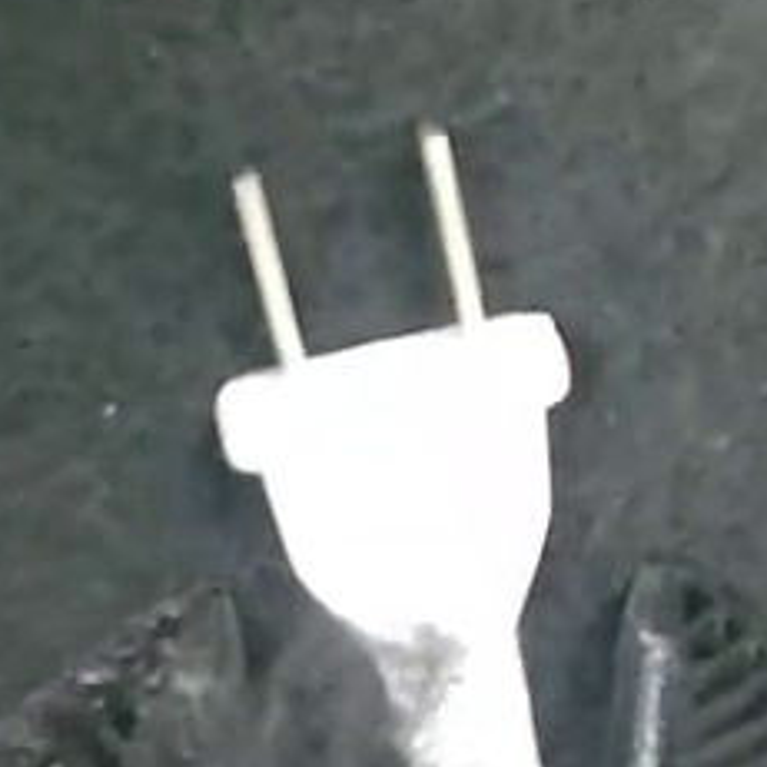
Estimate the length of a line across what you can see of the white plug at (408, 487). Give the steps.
True span ≈ 2.2 cm
Edge pixels: (256, 478), (548, 496)
Span in pixels = sqrt((548 - 256)^2 + (496 - 478)^2) = 293 px
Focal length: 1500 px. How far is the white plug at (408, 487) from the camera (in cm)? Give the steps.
Distance from the camera = focal length * true span / span in pixels = 1500 * 2.2 / 293 = 11.3 cm
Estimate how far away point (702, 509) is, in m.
0.118
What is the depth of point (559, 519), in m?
0.117
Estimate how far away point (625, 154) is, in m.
0.109
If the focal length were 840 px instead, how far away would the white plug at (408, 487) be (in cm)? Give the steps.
Distance from the camera = focal length * true span / span in pixels = 840 * 2.2 / 293 = 6.3 cm
